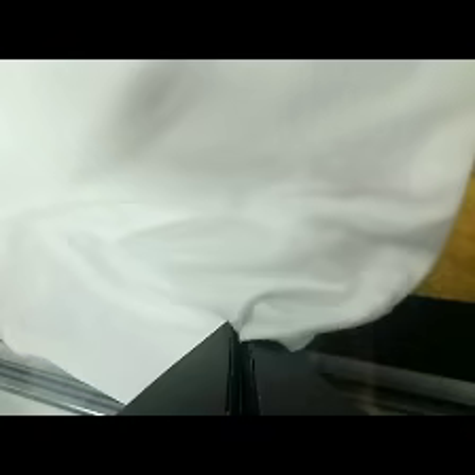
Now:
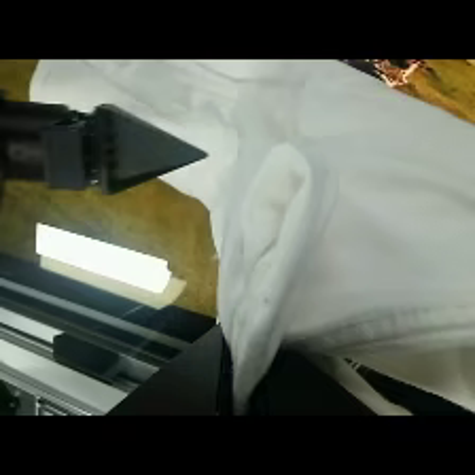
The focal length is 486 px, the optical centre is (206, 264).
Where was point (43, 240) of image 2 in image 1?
out of view
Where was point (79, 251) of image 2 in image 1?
out of view
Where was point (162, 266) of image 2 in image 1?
out of view
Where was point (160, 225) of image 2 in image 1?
out of view
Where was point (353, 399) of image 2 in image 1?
on the gripper
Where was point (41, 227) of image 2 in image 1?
out of view
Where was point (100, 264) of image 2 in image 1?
out of view
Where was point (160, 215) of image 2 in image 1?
out of view
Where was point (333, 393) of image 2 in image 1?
on the gripper
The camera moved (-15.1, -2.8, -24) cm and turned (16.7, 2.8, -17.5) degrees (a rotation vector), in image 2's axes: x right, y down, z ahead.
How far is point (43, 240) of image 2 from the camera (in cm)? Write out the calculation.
Match in image 1: out of view, so can't triangulate
Estimated depth ≈ 61.2 cm
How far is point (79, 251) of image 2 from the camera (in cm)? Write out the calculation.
Match in image 1: out of view, so can't triangulate
Estimated depth ≈ 58.3 cm
